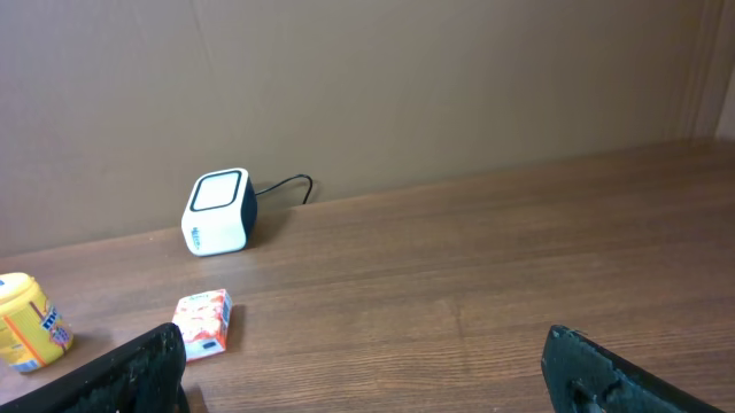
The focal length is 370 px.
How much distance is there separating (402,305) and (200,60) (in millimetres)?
471

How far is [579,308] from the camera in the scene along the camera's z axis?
0.33 metres

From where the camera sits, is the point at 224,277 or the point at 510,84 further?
the point at 510,84

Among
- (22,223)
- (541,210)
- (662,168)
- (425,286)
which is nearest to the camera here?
(425,286)

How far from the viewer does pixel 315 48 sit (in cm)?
55.5

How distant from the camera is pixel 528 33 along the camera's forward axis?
0.54 meters

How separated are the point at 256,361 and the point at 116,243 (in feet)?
1.51

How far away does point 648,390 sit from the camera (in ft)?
0.20

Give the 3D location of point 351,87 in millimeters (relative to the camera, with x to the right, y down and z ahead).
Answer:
(-18, -183, 580)

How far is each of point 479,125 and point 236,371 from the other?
19.36 inches

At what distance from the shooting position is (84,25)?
541 millimetres

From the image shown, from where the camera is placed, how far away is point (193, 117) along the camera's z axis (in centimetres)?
59.9

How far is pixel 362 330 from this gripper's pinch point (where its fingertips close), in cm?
27.1

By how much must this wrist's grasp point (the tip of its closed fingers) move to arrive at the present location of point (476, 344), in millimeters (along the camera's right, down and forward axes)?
(95, 83, 218)

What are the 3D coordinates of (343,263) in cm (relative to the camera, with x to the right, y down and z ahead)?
(-2.4, 7.1, 46.1)

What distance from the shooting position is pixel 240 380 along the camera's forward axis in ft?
1.07

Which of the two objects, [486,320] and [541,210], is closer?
[486,320]

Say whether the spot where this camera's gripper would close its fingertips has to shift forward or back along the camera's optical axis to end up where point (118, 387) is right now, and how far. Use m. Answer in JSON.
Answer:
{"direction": "back", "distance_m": 0.024}

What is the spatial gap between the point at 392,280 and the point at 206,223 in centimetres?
28.2

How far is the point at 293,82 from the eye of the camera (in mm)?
576

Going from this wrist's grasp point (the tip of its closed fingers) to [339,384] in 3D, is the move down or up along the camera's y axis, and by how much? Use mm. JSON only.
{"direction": "down", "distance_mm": 112}

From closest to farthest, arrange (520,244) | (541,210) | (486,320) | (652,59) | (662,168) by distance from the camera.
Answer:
(486,320), (520,244), (541,210), (662,168), (652,59)

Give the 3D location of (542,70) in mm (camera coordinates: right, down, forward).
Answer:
(273, -206, 565)

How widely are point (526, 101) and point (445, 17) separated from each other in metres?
0.18

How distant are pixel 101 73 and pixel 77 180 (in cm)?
19.9

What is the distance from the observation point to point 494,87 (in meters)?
0.58

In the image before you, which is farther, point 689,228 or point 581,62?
point 581,62
